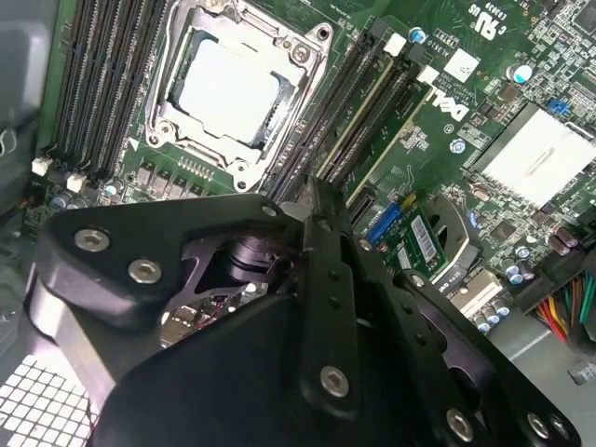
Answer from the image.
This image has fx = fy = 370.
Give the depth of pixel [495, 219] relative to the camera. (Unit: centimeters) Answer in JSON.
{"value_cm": 22.5}
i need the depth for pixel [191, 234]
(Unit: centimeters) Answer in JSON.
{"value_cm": 8.9}
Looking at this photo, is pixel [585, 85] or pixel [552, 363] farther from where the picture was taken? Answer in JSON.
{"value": "pixel [552, 363]"}
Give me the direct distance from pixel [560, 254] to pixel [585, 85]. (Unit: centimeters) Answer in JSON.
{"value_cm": 10.1}
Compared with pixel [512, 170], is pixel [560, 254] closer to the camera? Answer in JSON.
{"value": false}
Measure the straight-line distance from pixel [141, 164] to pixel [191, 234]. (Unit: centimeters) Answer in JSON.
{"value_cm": 14.9}
